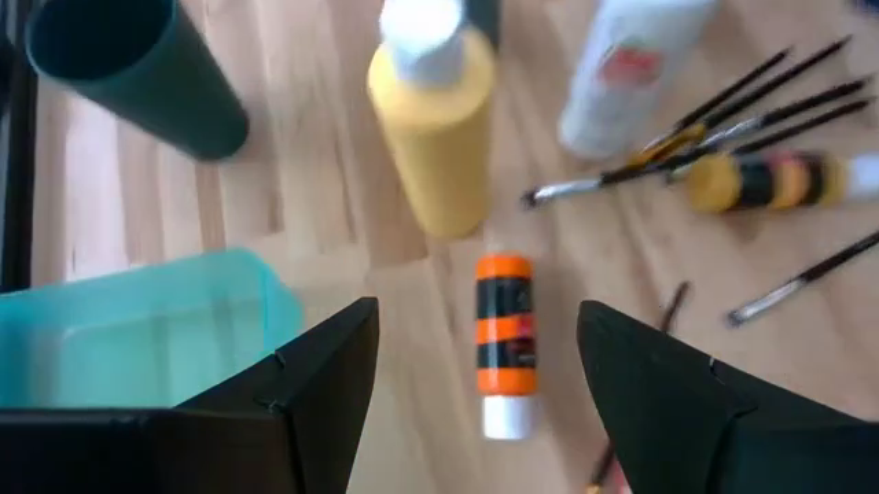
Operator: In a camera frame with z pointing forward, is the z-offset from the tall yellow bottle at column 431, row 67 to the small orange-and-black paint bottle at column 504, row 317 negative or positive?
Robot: positive
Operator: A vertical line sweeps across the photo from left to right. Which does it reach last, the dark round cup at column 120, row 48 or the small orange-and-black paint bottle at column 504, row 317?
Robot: the small orange-and-black paint bottle
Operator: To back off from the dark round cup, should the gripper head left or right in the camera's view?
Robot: right
